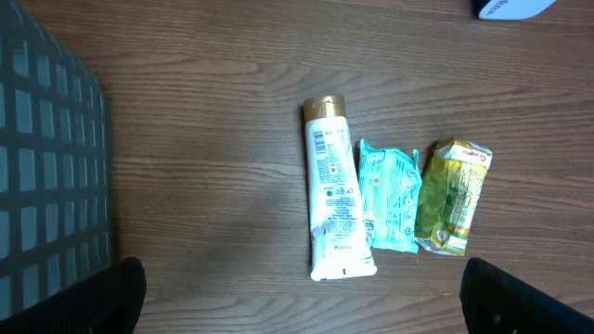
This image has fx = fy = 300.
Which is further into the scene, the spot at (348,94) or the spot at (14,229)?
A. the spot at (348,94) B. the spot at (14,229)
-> A
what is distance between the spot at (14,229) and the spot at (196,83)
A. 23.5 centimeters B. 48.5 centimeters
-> A
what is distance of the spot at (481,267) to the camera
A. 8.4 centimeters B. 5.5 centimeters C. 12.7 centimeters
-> A
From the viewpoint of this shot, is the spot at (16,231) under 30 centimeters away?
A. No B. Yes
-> B
